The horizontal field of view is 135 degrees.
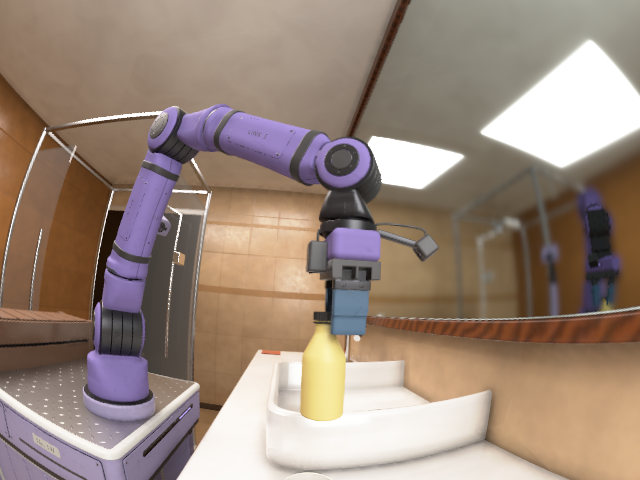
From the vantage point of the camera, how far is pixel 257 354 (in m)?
1.646

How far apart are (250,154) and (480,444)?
29.76 inches

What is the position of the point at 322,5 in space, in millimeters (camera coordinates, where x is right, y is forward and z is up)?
(12, 977, 1143)

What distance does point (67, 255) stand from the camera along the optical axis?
2.094 m

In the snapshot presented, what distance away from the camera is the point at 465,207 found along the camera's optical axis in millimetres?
579

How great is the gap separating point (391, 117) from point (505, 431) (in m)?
1.204

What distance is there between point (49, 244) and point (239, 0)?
2.805 m

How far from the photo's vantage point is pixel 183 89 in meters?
1.518

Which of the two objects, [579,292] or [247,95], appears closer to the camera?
[579,292]

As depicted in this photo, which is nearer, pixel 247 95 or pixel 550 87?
pixel 550 87

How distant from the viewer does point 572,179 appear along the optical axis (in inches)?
10.91

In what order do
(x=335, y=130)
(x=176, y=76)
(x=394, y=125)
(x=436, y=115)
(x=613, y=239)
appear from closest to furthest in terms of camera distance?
(x=613, y=239) < (x=436, y=115) < (x=394, y=125) < (x=176, y=76) < (x=335, y=130)

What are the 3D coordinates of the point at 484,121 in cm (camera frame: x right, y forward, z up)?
(37.0, 49.3, 26.6)

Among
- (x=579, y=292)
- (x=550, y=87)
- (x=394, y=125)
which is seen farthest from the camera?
(x=394, y=125)

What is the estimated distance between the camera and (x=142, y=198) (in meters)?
0.464

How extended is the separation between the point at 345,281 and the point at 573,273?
0.345m

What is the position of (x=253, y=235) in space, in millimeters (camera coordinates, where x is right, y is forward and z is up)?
(-748, 2994, 51)

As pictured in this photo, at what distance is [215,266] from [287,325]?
1.023m

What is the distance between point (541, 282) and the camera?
0.338 meters

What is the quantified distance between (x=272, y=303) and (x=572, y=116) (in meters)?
2.868

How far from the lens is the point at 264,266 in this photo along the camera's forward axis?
9.596 ft

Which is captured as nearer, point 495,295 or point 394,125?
point 495,295

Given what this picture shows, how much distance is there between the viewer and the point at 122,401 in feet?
1.322
